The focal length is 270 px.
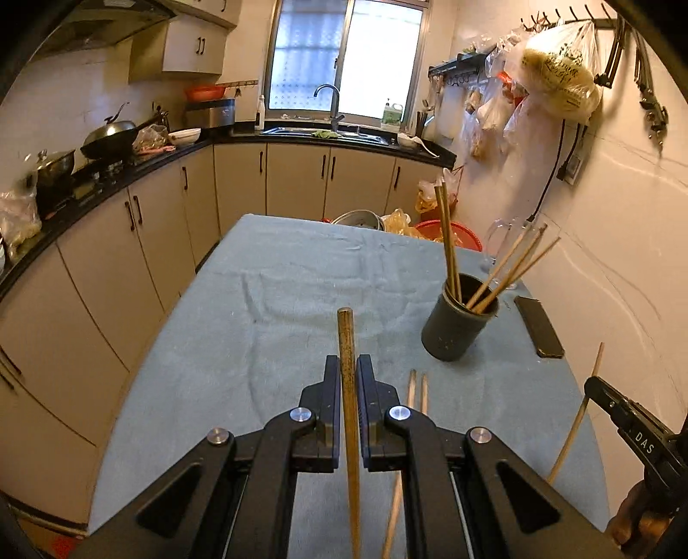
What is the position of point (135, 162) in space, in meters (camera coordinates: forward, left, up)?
(0.813, 0.965, 0.615)

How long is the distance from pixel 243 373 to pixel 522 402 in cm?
39.1

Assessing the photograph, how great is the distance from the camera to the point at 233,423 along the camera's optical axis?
241mm

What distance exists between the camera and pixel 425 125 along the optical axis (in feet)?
4.792

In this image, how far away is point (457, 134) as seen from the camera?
1.220 m

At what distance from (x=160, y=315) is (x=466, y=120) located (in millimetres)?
1873

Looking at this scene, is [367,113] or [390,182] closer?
[390,182]

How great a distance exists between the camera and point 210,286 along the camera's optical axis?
39.1 centimetres

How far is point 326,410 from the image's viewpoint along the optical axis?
7.5 cm

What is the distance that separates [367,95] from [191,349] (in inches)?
81.28

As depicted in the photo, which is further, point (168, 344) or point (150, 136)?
point (150, 136)

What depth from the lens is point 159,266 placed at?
1.042 m

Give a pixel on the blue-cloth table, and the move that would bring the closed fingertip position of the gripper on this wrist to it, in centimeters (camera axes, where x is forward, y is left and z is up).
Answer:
(267, 293), offset (27.0, 11.9, 3.8)

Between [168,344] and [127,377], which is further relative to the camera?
[127,377]

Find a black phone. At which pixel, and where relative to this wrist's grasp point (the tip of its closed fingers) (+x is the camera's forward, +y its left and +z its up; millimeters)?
(539,327), offset (292, -392, -30)

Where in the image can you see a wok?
(110, 138)

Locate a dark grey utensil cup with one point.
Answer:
(458, 320)

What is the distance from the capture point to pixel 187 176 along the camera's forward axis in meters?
1.103

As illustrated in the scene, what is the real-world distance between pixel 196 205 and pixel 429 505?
1.608 meters

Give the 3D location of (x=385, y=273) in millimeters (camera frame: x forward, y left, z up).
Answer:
(484, -78, 41)

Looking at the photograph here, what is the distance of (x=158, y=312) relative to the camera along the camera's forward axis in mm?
1079

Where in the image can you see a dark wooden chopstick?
(347, 387)
